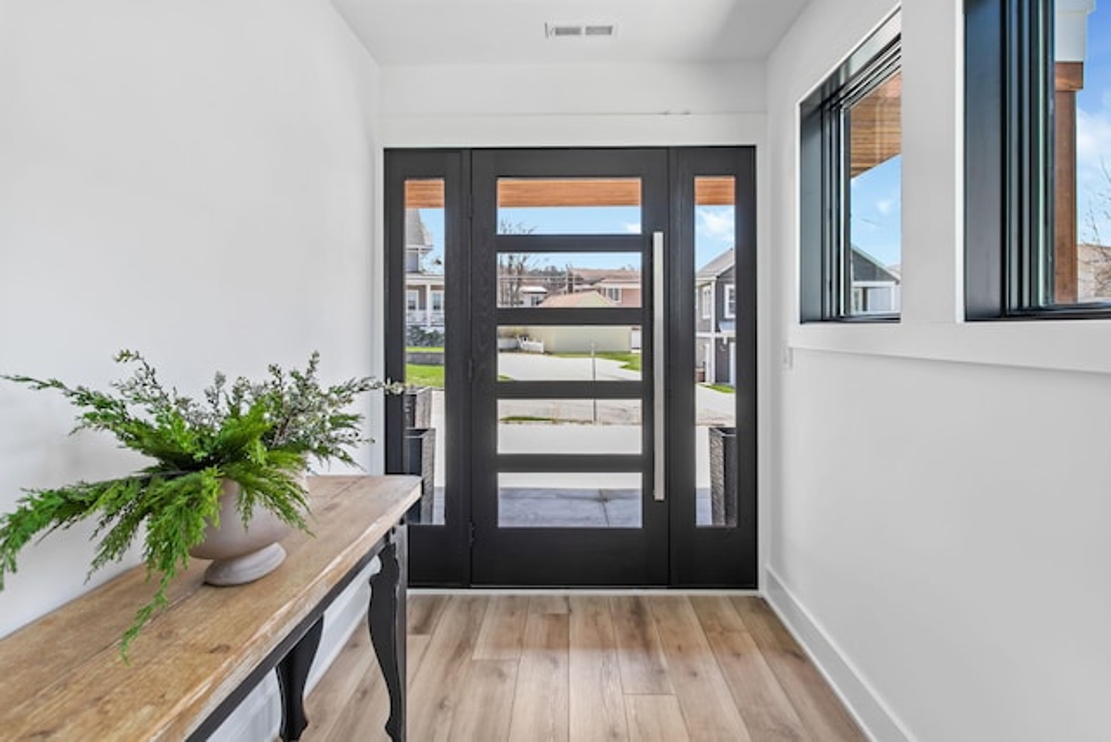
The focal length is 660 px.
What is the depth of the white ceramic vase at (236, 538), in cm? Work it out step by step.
Edge pixels: (259, 506), (221, 586)
True size ≈ 16.1 cm
Apparent size = √((259 − 221)² + (586 − 506)²) = 89 px
Distance = focal length × true size ÷ apparent size = 660 × 16.1 ÷ 89 = 119.4 cm
